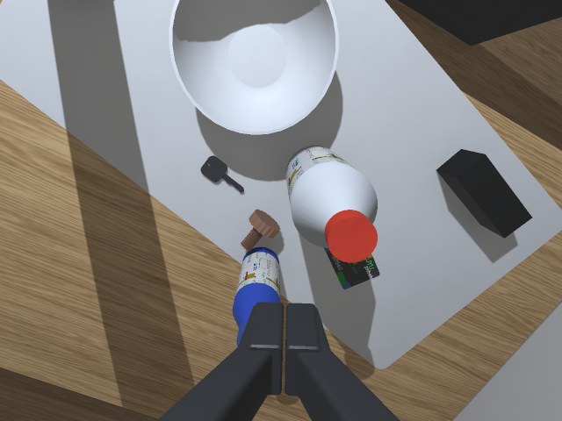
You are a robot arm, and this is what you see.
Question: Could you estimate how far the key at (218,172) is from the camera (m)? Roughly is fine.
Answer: 0.36 m

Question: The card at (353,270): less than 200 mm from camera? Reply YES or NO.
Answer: NO

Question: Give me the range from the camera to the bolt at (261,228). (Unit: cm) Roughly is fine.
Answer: 35 cm

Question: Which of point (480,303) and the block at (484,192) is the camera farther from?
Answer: Point (480,303)

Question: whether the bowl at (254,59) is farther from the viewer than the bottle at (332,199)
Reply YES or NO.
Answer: YES

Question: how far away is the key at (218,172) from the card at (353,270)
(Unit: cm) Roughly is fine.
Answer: 22 cm

